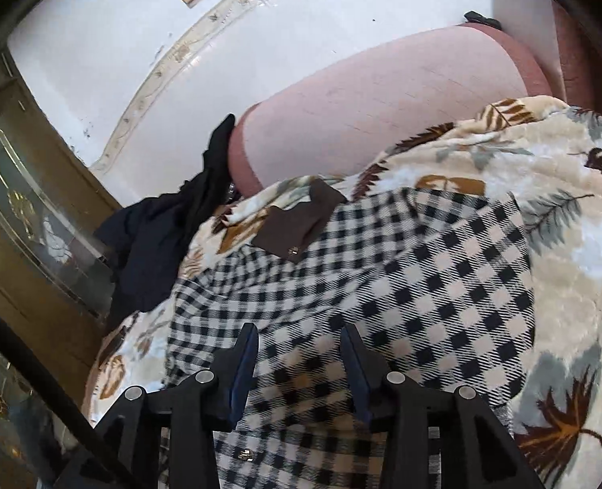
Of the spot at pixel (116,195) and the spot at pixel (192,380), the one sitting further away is the spot at pixel (116,195).
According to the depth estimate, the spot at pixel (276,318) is 10.8 inches from the camera.
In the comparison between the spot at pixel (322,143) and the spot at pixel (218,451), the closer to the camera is the spot at pixel (218,451).
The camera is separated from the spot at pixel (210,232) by 21.6 inches.
